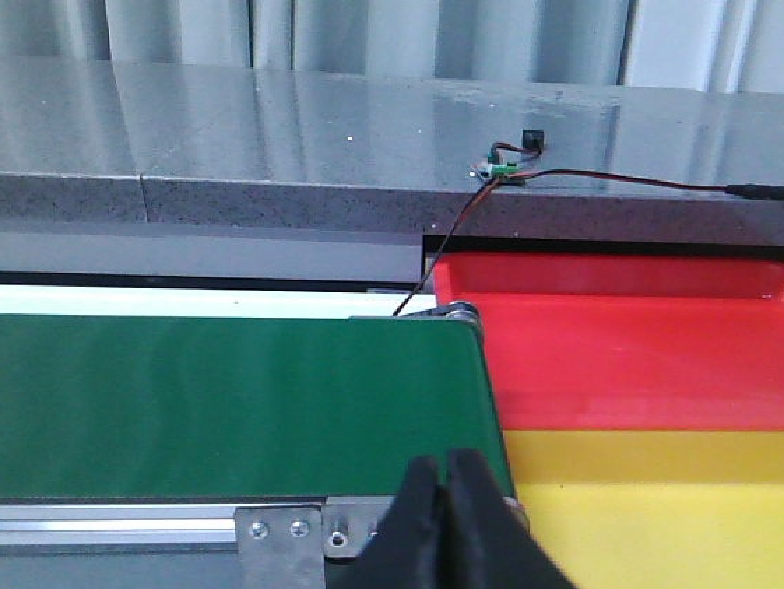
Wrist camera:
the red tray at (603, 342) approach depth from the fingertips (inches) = 15
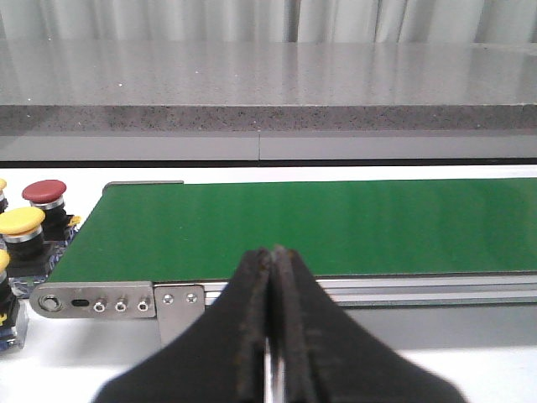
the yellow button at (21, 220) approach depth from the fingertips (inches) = 9
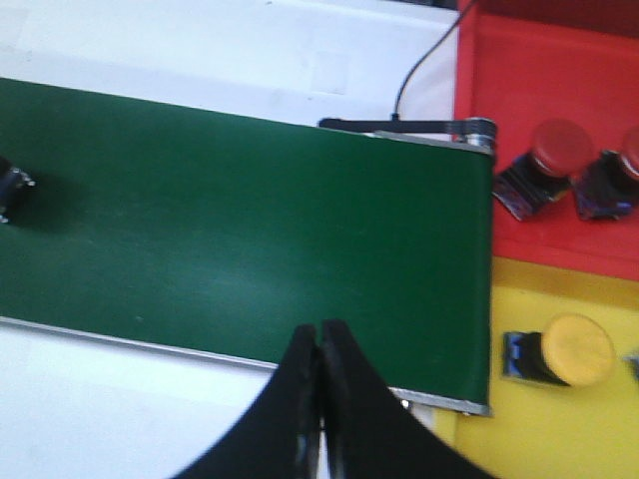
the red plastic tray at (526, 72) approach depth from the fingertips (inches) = 13
